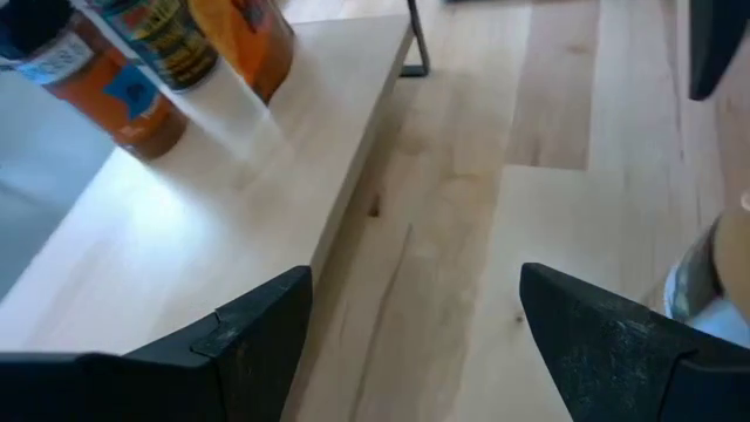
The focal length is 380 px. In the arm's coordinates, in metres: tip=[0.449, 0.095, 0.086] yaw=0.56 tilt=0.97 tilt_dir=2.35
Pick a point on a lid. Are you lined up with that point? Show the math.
Lid: pixel (35, 19)
Where the gripper would land if lowered vertically: (456, 355)
Offset right in the picture ≈ -0.167 m
Offset up in the picture ≈ 0.133 m
Picture right, in the arm's axes = (cos(yaw), sin(yaw)) = (cos(0.56), sin(0.56)) = (0.847, 0.531)
Picture up, in the arm's axes = (-sin(yaw), cos(yaw)) = (-0.531, 0.847)
Move = offset right × picture right + offset up × picture up = -0.167 × (0.847, 0.531) + 0.133 × (-0.531, 0.847) = (-0.212, 0.024) m
Goal = tip + move = (0.449, 0.095) + (-0.212, 0.024) = (0.237, 0.119) m
Distance to move = √((-0.212)² + 0.024²) = 0.213 m
Lined up (within 0.02 m)? 0.213 ≥ 0.02, so no
